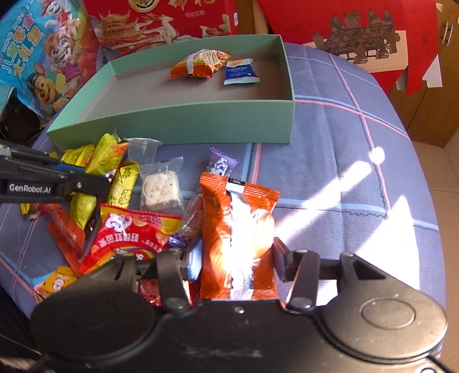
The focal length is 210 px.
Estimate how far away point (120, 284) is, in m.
0.061
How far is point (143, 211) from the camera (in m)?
0.173
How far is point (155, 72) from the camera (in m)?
0.380
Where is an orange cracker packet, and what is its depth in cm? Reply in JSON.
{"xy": [238, 224], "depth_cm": 13.3}
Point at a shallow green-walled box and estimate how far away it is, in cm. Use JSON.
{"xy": [132, 97], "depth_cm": 33.3}
